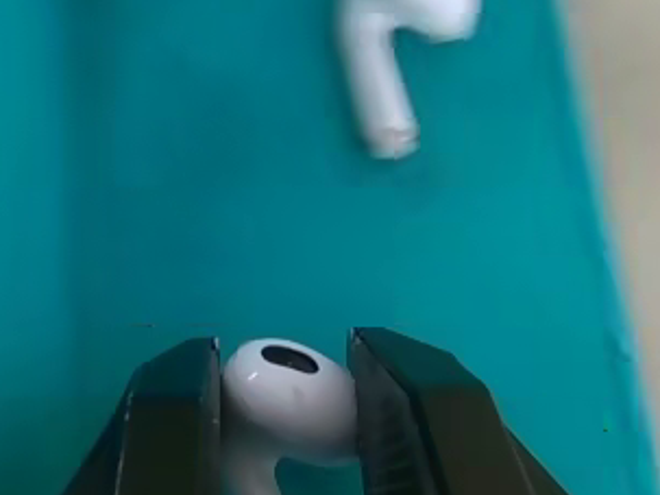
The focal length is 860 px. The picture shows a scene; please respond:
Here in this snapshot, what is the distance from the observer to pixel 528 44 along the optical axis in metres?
0.14

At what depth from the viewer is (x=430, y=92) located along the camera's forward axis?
137mm

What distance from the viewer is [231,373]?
94 mm

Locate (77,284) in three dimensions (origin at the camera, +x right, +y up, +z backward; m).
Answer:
(-0.037, -0.005, -0.125)

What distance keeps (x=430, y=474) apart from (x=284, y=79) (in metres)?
0.09

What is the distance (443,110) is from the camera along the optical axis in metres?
0.14

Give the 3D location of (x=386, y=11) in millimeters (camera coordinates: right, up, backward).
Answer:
(8, 35, -133)

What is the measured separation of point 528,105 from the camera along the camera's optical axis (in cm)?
13.6

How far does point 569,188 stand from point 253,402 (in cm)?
6.4

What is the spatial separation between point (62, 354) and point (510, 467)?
71 millimetres

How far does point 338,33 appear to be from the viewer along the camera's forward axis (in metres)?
0.14

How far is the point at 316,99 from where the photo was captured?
137 millimetres

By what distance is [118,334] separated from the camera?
124 mm

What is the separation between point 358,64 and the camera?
13.3 cm

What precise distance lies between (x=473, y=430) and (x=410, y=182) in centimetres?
6.5

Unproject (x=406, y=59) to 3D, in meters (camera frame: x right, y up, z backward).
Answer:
(0.012, 0.029, -0.139)
